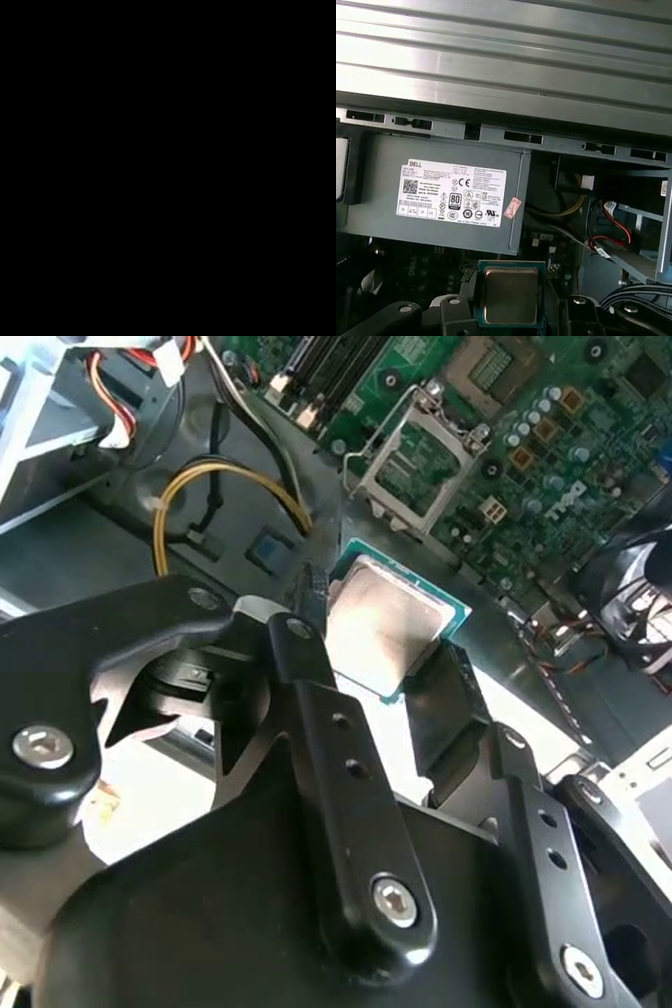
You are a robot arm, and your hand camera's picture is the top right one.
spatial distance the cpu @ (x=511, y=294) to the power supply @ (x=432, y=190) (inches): 4
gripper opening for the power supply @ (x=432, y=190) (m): 0.08
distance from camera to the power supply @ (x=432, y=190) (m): 0.21
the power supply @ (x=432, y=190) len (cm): 12
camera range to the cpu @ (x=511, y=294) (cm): 15
